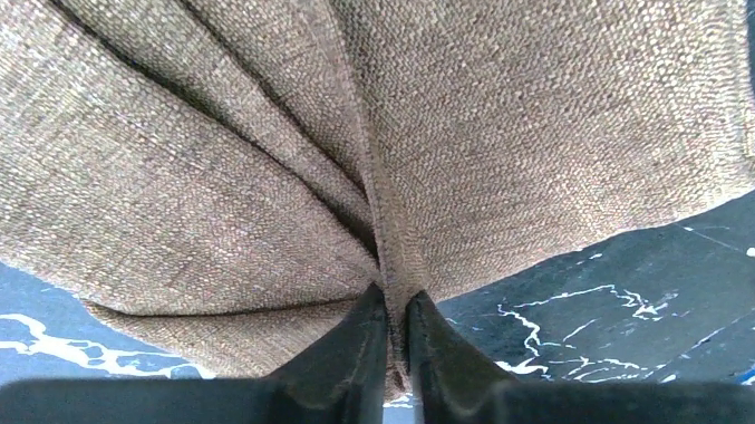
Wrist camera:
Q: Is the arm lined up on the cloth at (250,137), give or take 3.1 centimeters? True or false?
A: False.
